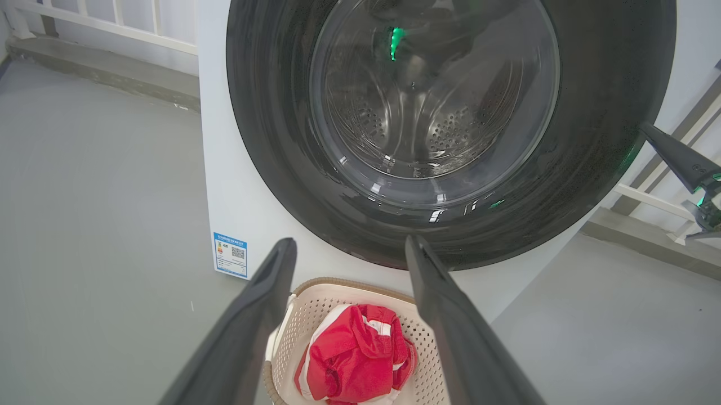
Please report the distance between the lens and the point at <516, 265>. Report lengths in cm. around 45 cm
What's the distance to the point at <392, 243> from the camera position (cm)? around 42 cm
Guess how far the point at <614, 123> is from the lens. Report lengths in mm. around 284 mm
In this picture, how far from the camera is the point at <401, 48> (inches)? around 13 in
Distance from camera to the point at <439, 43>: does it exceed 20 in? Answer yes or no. no
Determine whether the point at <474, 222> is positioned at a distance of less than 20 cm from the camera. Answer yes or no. no
